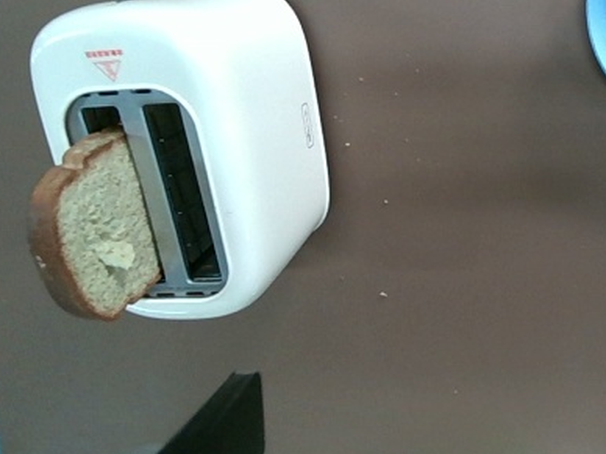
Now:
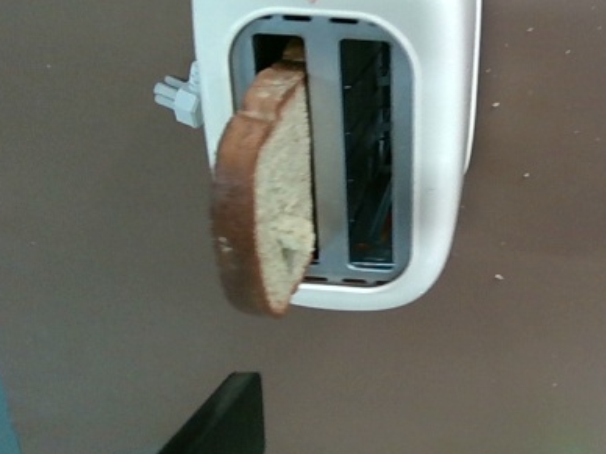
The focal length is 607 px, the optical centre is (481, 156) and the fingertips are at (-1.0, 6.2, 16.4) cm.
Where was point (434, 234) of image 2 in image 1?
[243, 249]
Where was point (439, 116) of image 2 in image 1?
[224, 154]
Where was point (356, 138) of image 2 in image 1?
[185, 179]
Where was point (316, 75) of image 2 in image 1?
[132, 134]
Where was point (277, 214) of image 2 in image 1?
[95, 238]
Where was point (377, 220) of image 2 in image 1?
[210, 244]
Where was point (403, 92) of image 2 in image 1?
[193, 139]
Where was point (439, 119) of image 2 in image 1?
[225, 157]
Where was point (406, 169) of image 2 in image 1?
[210, 198]
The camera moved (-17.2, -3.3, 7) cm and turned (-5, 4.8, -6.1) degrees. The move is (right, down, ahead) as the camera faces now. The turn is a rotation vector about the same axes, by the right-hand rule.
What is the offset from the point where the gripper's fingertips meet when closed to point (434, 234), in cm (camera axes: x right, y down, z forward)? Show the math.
In image 1: (243, 249)
Lens distortion: small
Corrected for the turn = (243, 249) rotated by (5, -4.8, 6.1) degrees = (178, 169)
Shift in x = 178 − 434 = -256 px
Pixels from centre = 178 − 481 = -303 px
Depth = (focal length × move right − pixels from centre × move ahead) / shift = (607 × (-17.2) − (-303) × 7) / (-256) = (-10440.4 − (-2121)) / (-256) = -8319.4 / (-256) = 32.5 cm
Right of the camera = (x − centre x) × depth / focal length = (434 − 481) × 32.5 / 607 = -2.5 cm
Down from the camera = (y − centre y) × depth / focal length = (234 − 156) × 32.5 / 607 = 4.2 cm
Offset = (right, down, depth) − fingertips = (-2.5, 4.2, 32.5) − (-1.0, 6.2, 16.4) = (-1.5, -2.0, 16.1) cm
Between the fingers? no
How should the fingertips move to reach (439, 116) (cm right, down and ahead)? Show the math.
In image 1: (224, 154)
Lens distortion: small
Corrected for the turn = (224, 154) rotated by (5, -4.8, 6.1) degrees = (165, 68)
Shift in x = 165 − 439 = -274 px
Pixels from centre = 165 − 481 = -316 px
Depth = (focal length × move right − pixels from centre × move ahead) / shift = (607 × (-17.2) − (-316) × 7) / (-274) = (-10440.4 − (-2212)) / (-274) = -8228.4 / (-274) = 30.0 cm
Right of the camera = (x − centre x) × depth / focal length = (439 − 481) × 30.0 / 607 = -2.1 cm
Down from the camera = (y − centre y) × depth / focal length = (116 − 156) × 30.0 / 607 = -2.0 cm
Offset = (right, down, depth) − fingertips = (-2.1, -2.0, 30.0) − (-1.0, 6.2, 16.4) = (-1.1, -8.2, 13.6) cm
Between the fingers? no
